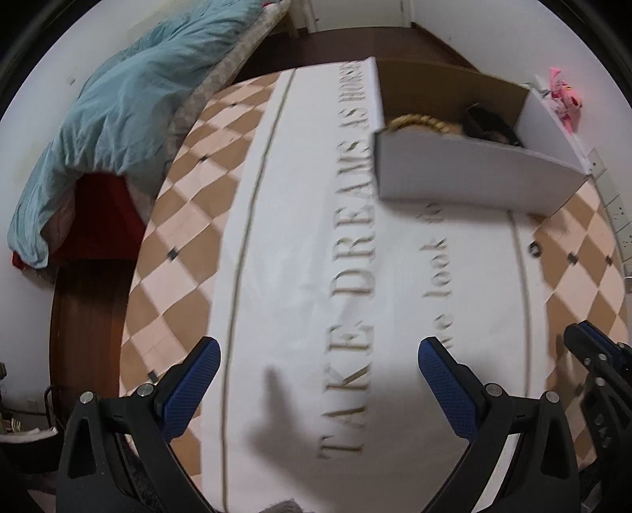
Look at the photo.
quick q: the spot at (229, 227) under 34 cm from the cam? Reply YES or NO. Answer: YES
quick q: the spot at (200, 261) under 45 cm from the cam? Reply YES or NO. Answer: YES
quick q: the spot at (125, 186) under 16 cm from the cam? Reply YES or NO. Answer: NO
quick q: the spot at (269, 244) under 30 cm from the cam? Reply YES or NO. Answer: YES
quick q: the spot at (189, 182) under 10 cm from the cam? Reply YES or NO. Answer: NO
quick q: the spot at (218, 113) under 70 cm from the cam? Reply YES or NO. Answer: YES
